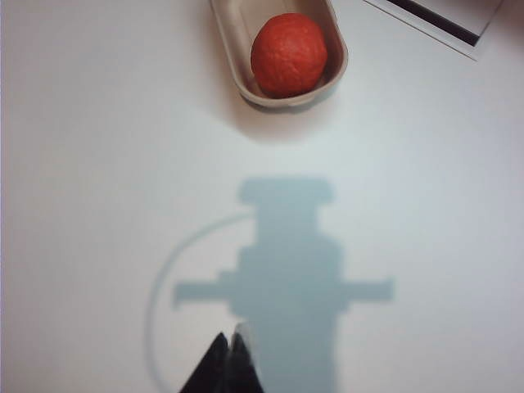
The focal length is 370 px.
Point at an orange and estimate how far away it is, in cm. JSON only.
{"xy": [288, 51], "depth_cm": 33.4}
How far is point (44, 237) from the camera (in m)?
0.373
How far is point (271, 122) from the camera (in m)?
0.392
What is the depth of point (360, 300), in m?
0.353
